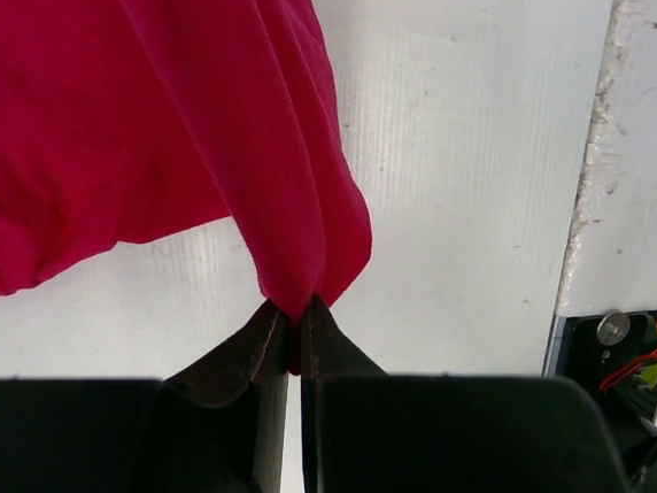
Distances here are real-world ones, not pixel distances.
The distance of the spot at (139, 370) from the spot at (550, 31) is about 13.8 inches.
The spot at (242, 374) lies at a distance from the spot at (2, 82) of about 9.4 inches.
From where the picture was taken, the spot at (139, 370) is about 12.0 inches away.
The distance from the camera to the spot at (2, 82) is 9.0 inches.
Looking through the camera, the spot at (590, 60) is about 11.7 inches away.
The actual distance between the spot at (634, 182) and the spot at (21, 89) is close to 15.9 inches.
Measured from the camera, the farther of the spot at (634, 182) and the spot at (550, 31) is the spot at (634, 182).
